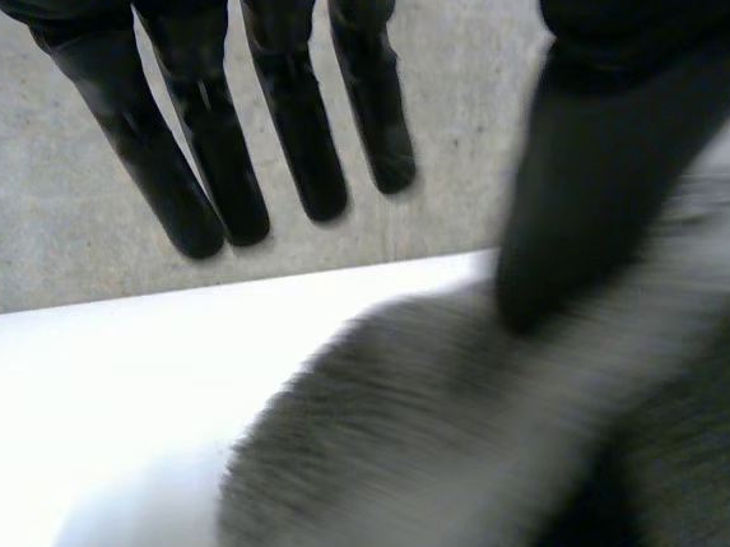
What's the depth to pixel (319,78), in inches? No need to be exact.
It's about 24 in away.
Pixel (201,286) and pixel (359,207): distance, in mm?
About 222 mm apart.
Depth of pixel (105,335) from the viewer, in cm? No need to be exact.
I'd say 47 cm.
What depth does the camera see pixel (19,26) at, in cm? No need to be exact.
It's 50 cm away.
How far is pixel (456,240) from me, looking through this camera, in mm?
704 mm or so.
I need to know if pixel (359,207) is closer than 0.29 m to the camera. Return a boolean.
False
